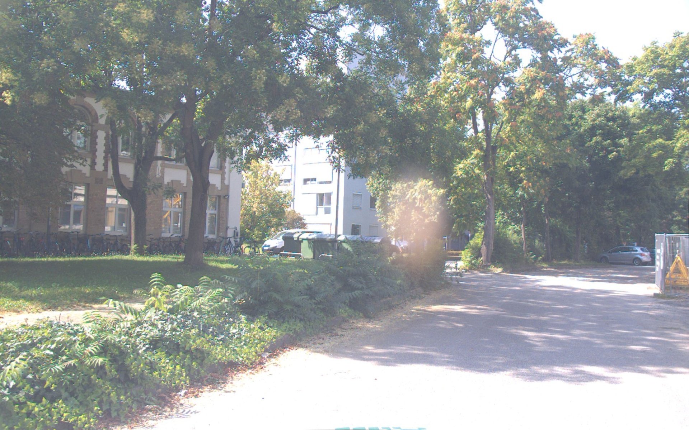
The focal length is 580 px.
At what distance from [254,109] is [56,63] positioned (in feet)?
10.4

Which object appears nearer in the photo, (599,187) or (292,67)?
(292,67)

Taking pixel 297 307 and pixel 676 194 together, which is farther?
pixel 676 194

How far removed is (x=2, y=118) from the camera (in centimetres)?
1062

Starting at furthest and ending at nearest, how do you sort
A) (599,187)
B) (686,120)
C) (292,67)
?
(599,187)
(686,120)
(292,67)

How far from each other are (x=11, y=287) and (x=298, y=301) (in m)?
6.29

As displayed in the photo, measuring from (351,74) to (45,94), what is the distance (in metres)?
5.90

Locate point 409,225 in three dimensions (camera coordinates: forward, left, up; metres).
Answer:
(44.05, -4.52, -0.98)

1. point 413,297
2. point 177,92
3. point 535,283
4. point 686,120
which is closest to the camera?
point 177,92

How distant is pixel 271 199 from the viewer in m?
48.5

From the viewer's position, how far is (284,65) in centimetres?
975

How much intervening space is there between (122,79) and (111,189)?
21.6m

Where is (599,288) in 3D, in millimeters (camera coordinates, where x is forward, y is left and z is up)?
(20855, -8984, -2648)

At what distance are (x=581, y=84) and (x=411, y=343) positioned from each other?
87.3ft

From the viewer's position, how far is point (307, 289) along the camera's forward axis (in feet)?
29.4

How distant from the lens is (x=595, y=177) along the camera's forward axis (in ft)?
121

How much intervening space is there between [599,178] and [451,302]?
26432 millimetres

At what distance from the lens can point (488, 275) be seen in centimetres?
2572

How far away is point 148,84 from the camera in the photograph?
28.0 ft

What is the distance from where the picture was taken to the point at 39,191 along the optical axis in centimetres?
1520

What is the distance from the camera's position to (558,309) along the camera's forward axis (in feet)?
45.1

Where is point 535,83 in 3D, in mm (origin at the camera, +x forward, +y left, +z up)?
(25681, -8226, 5429)
